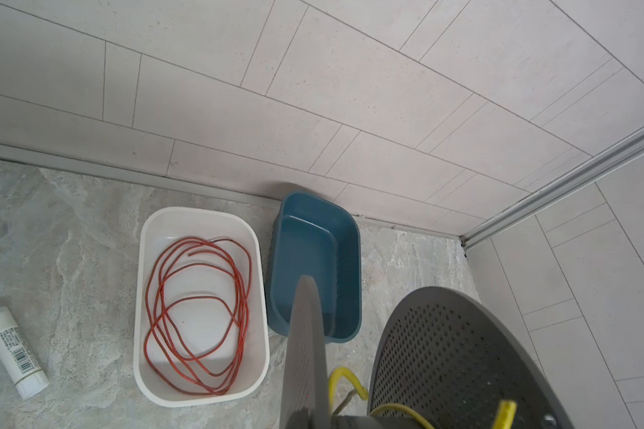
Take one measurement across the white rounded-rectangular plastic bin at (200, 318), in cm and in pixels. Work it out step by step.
True size ≈ 17.1 cm
Edges: (136, 305), (265, 309)
Size in the image = √((265 − 136)² + (309 − 305)²) = 129 px
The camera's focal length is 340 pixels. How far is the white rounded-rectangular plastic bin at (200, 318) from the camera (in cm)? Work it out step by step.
Depth = focal length × true size ÷ size in the image = 340 × 17.1 ÷ 129 = 45.1 cm
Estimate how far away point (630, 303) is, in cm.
66.3
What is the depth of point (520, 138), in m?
0.638
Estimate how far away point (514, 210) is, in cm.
85.6
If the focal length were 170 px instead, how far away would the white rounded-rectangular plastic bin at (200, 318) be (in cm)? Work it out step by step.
Depth = focal length × true size ÷ size in the image = 170 × 17.1 ÷ 129 = 22.5 cm
